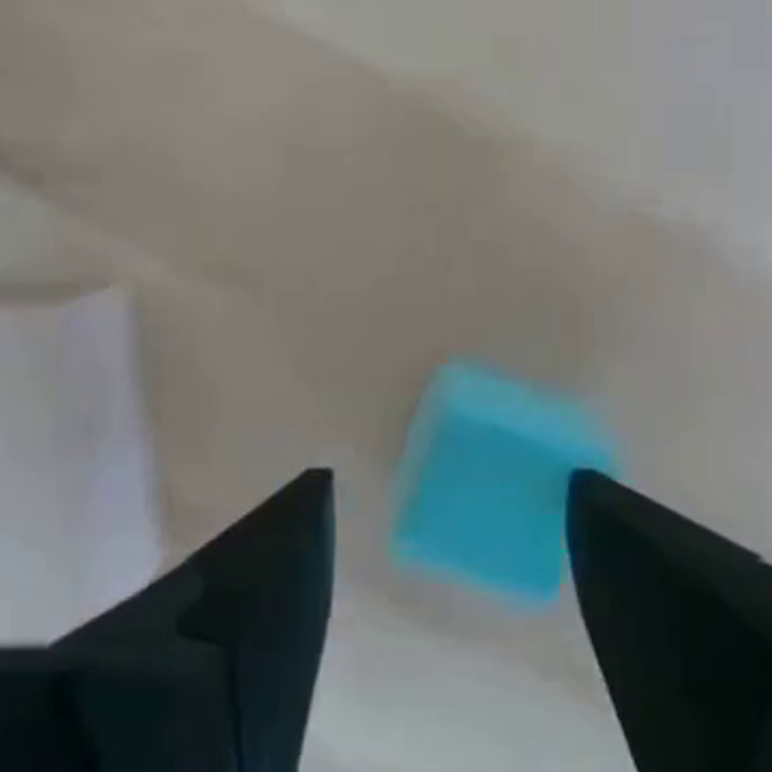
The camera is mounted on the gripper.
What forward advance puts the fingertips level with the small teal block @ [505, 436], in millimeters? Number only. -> 8
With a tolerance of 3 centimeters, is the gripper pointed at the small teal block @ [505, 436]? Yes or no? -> yes
